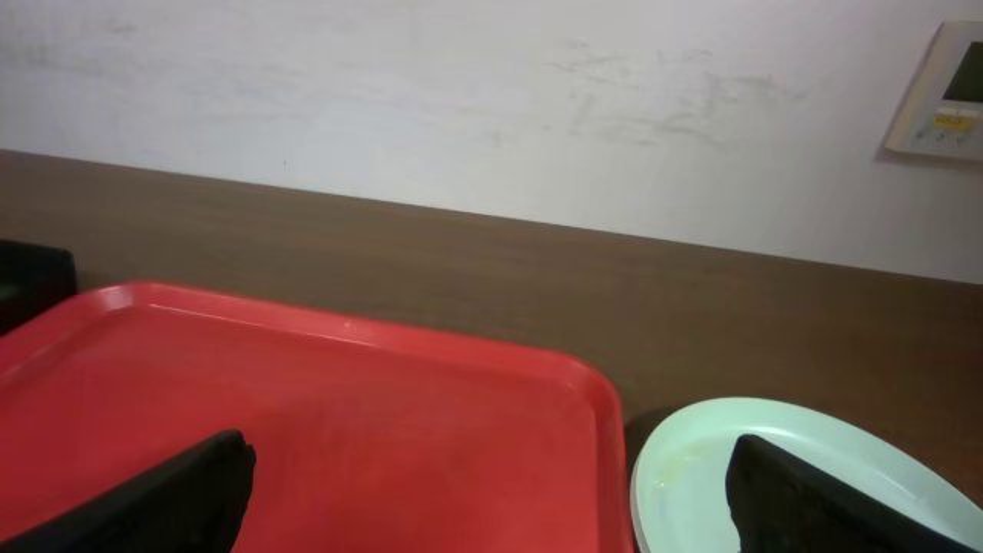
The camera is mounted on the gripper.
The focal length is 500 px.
How should the jaws travel relative to themselves to get to the white plate at pixel (681, 512)? Answer in a sentence.
It's 105 mm to the right, 159 mm down and 121 mm forward.
how far ahead along the gripper direction is the tray at pixel (435, 437)
Tell me briefly.
Roughly 169 mm.
Need to know: does aligning with the tray at pixel (435, 437) require a leftward move of the jaws?
Yep.
